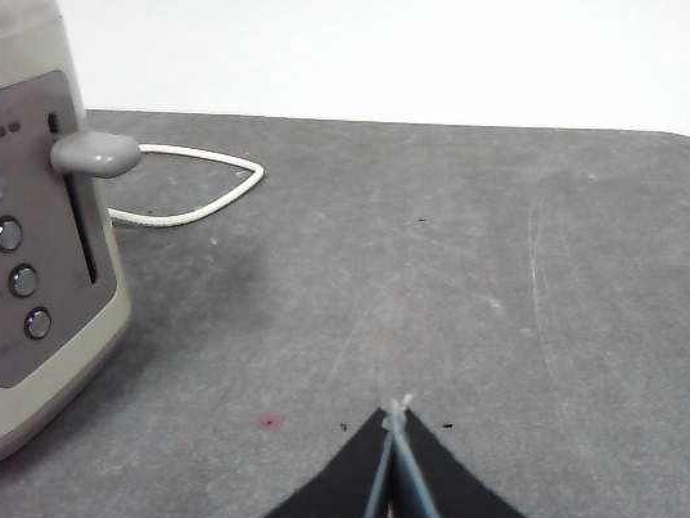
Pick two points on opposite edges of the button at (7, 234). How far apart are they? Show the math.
Physical size ≈ 1.3 cm
Edges: (7, 217), (7, 251)
Size in the image = 251 - 217 = 34 px
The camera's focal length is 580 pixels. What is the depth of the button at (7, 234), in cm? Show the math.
Depth = focal length · physical size / size in the image = 580 · 1.3 / 34 = 22.2 cm
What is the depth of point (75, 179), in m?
0.249
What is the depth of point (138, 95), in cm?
70.1
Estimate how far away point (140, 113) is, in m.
0.693
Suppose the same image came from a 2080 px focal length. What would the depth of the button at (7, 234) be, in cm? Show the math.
Depth = focal length · physical size / size in the image = 2080 · 1.3 / 34 = 79.5 cm
